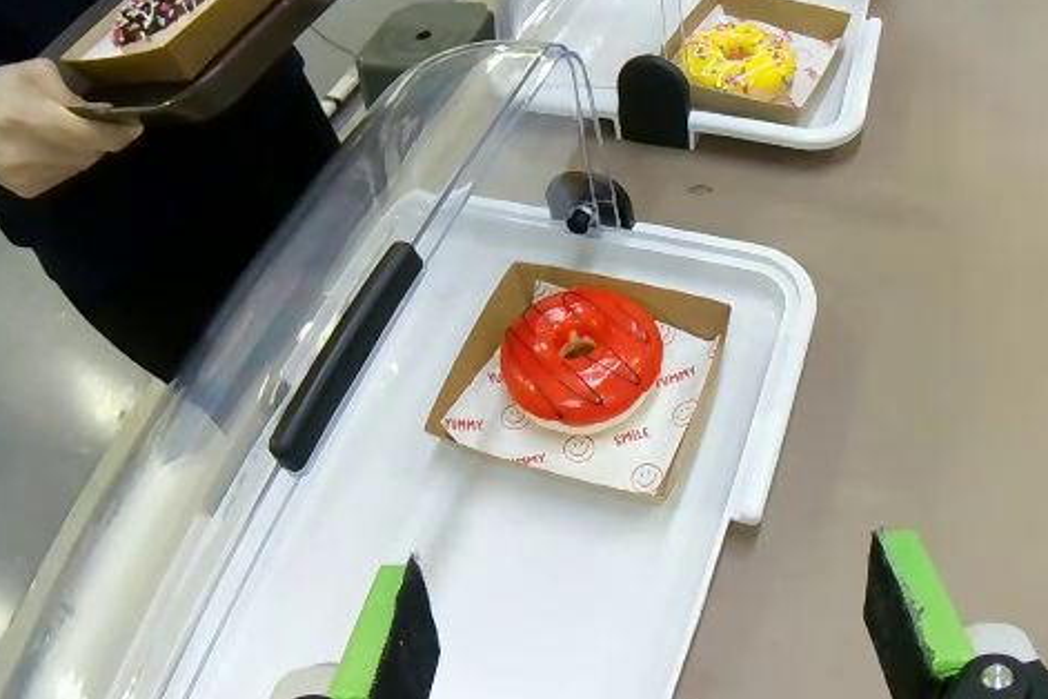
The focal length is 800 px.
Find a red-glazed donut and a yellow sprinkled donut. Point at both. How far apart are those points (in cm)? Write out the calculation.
Red-glazed donut: pixel (581, 352), depth ≈ 45.9 cm
Yellow sprinkled donut: pixel (735, 56), depth ≈ 62.2 cm
Offset in the image plane ≈ 25.7 cm
Depth offset = 62.2 - 45.9 = 16.3 cm
Distance = √(offset in the image plane² + depth offset²) = √(25.7² + 16.3²) = 30.4 cm
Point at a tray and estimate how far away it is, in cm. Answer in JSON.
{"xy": [568, 586], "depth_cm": 40.2}
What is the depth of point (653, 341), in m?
0.461
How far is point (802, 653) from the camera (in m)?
0.377
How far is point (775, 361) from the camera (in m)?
0.451
